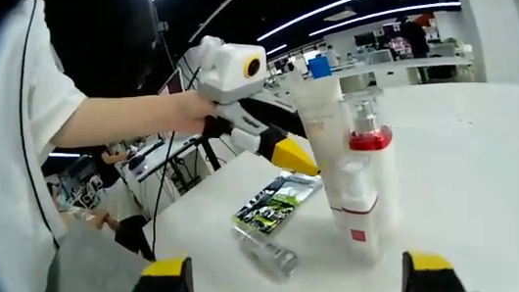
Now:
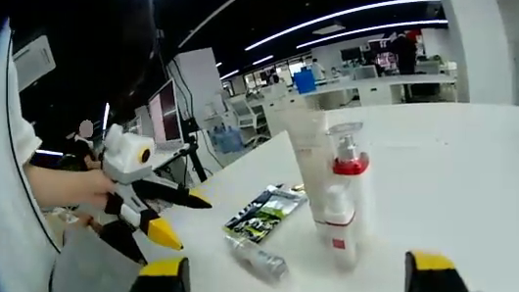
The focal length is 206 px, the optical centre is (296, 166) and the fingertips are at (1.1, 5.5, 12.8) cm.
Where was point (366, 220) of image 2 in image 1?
[390, 207]
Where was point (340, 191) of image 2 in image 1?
[358, 170]
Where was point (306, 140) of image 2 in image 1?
[316, 111]
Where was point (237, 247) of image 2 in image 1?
[244, 239]
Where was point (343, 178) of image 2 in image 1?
[361, 155]
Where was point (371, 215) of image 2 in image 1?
[396, 200]
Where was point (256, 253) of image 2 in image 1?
[264, 246]
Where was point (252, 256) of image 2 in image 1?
[260, 249]
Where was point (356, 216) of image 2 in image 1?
[379, 201]
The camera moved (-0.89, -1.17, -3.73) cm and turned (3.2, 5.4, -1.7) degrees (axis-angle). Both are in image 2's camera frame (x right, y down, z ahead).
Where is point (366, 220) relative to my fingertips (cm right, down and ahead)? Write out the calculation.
In image 1: (390, 207)
Lens distortion: small
Corrected for the turn = (390, 207) rotated by (-3.2, -5.4, 1.7) degrees = (367, 220)
Disparity in x = 367 - 366 = 1 px, too small to triangulate
Depth by eye ~ 23.4 cm
Right of the camera ~ 8.6 cm
Down from the camera ~ 6.6 cm
Offset = (right, down, depth) - fingertips = (8.6, 6.6, 23.4) - (1.1, 5.5, 12.8) = (7.5, 1.1, 10.6) cm
Between the fingers? no
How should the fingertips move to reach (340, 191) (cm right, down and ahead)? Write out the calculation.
In image 1: (358, 170)
Lens distortion: small
Corrected for the turn = (358, 170) rotated by (-3.2, -5.4, 1.7) degrees = (337, 183)
Disparity in y = 183 - 191 = -8 px, too small to triangulate
Depth by eye ~ 19.8 cm
Right of the camera = (x - centre x) * depth / focal length = (340 - 296) * 19.8 / 206 = 4.2 cm
Down from the camera = (y - centre y) * depth / focal length = (191 - 166) * 19.8 / 206 = 2.4 cm
Offset = (right, down, depth) - fingertips = (4.2, 2.4, 19.8) - (1.1, 5.5, 12.8) = (3.1, -3.1, 7.0) cm
Between the fingers? no
